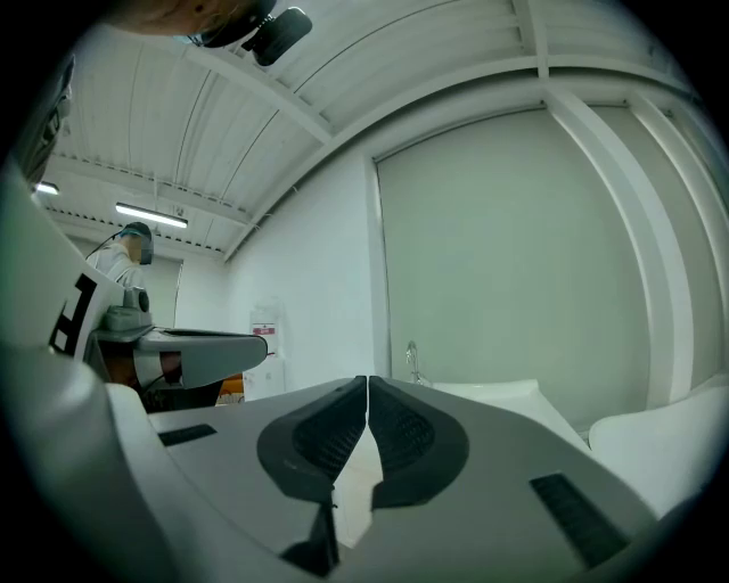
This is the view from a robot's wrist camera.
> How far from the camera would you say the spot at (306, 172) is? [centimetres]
157 cm.
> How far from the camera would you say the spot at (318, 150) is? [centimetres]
132 cm.
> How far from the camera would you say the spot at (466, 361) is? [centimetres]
76 cm.
